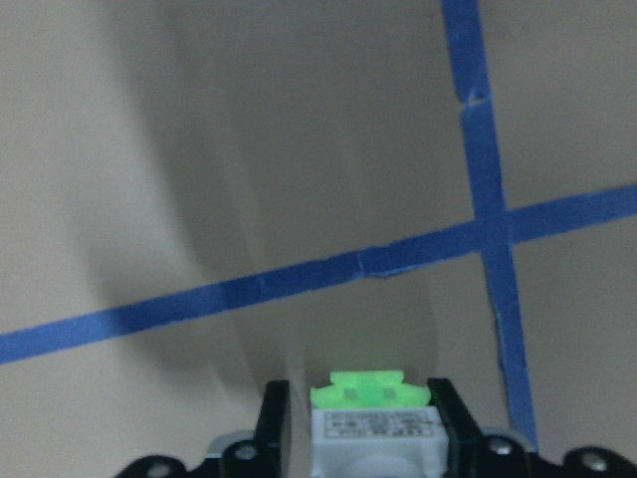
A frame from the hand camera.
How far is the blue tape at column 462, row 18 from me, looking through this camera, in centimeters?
12.8
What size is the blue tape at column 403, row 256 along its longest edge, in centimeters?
3.8
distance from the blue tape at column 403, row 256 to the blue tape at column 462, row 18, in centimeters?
7.1
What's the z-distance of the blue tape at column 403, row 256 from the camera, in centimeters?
14.5
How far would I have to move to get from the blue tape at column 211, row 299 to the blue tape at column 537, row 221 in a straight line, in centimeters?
10.5
